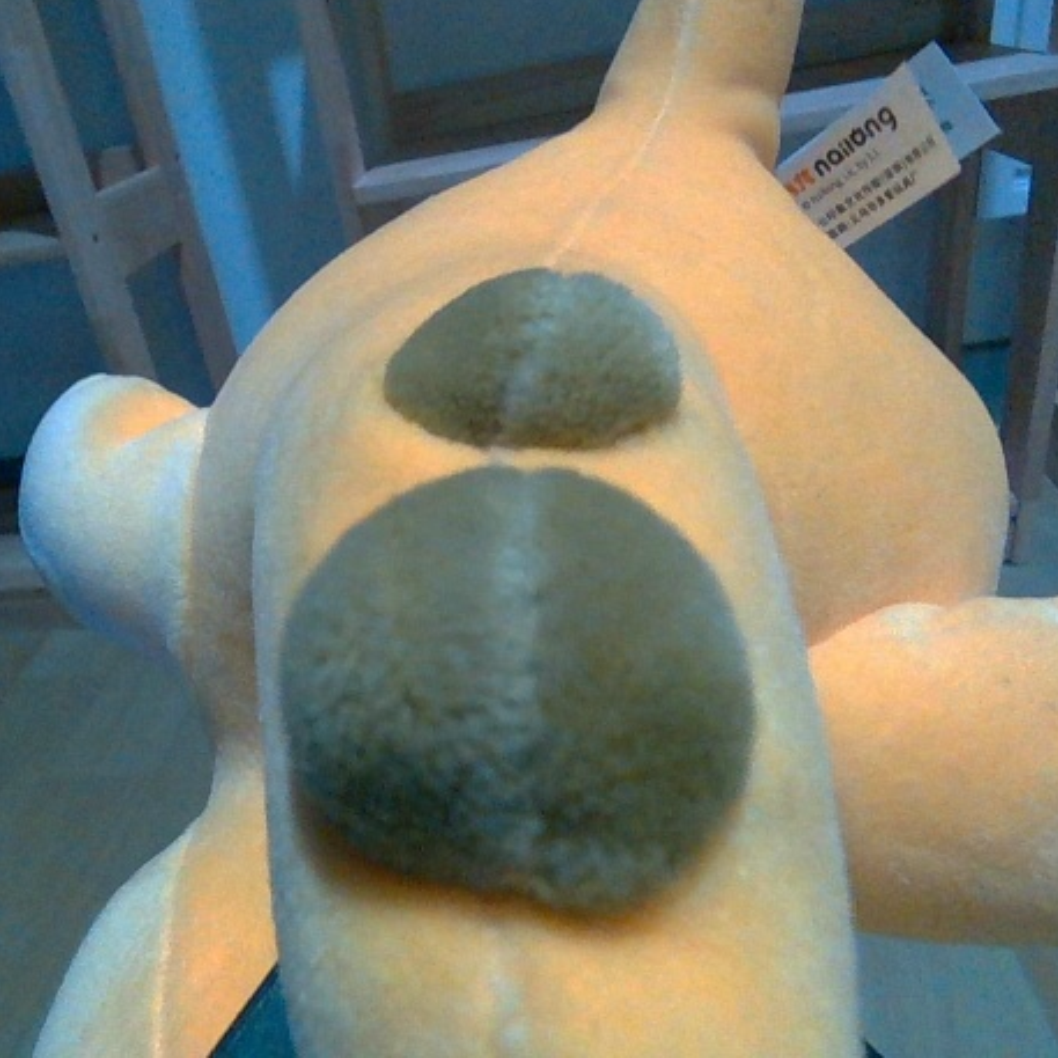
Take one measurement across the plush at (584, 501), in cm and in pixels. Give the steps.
Physical size ≈ 15.1 cm
Endpoints: (24, 504), (1005, 500)
Size in pixels = √((1005 − 24)² + (504 − 500)²) = 981 px
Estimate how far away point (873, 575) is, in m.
0.109
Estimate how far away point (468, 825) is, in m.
0.061
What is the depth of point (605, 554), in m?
0.067
